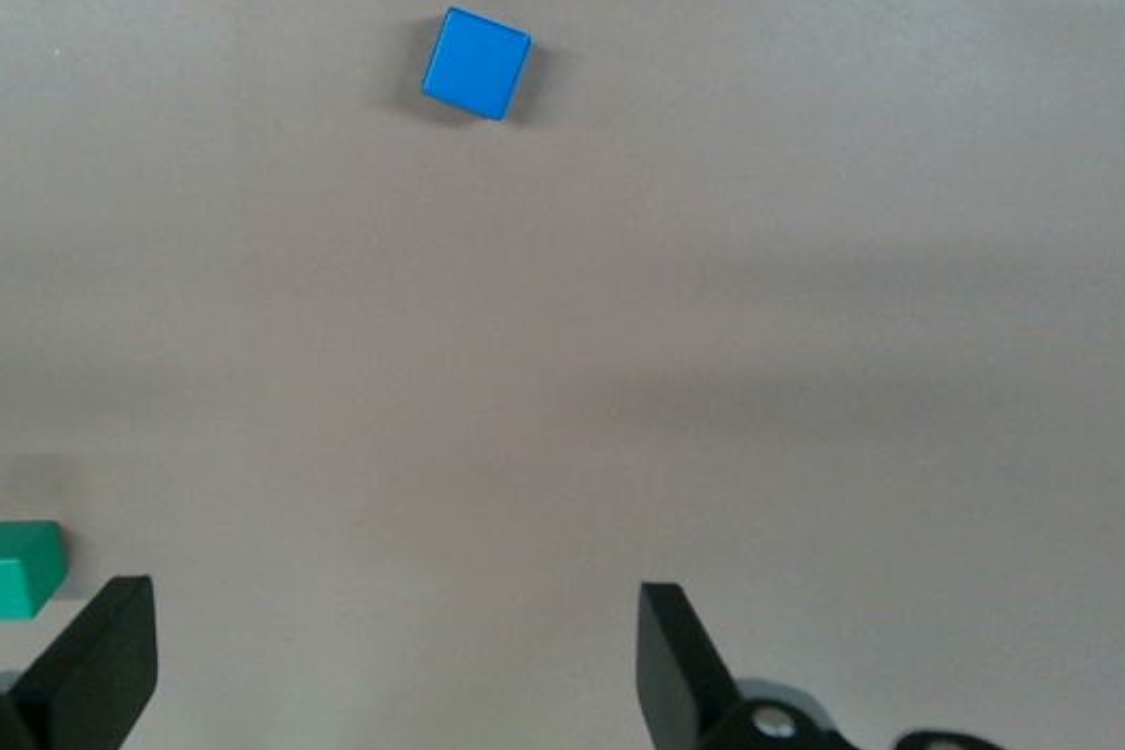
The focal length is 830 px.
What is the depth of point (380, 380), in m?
0.567
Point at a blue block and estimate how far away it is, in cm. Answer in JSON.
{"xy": [476, 64], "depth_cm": 46.1}
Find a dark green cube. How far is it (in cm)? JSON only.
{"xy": [9, 572], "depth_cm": 55.7}
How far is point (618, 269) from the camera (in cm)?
54.4
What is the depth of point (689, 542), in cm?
60.2
